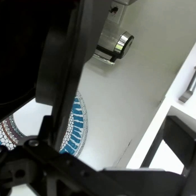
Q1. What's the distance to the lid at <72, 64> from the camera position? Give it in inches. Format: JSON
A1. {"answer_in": 5.0}

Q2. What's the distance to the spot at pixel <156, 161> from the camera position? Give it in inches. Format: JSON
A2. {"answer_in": 17.0}

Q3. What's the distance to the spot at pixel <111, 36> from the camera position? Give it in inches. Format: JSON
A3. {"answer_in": 40.9}

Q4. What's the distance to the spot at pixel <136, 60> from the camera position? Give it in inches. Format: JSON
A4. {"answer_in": 48.1}

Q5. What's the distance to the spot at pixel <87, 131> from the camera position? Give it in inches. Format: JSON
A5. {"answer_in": 32.7}

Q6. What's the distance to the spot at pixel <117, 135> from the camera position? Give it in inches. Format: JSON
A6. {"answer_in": 33.9}

